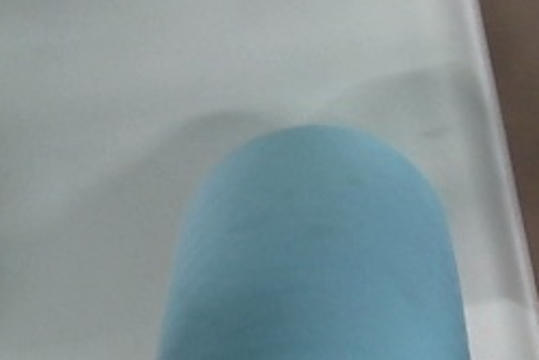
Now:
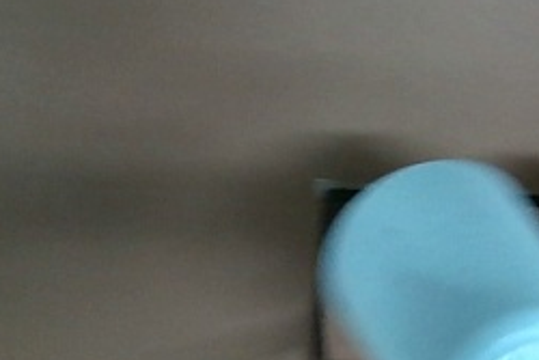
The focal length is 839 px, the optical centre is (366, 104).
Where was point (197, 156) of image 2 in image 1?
out of view
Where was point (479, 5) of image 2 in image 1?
out of view
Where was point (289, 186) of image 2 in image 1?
out of view
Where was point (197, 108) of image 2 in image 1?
out of view
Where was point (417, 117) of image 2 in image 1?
out of view
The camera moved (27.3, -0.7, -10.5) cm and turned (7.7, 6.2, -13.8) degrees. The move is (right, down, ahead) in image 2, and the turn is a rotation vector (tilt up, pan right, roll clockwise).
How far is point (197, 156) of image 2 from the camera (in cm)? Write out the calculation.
Match in image 1: out of view, so can't triangulate
Estimated depth ≈ 36.9 cm
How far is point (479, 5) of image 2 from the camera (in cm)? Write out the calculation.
Match in image 1: out of view, so can't triangulate
Estimated depth ≈ 36.9 cm
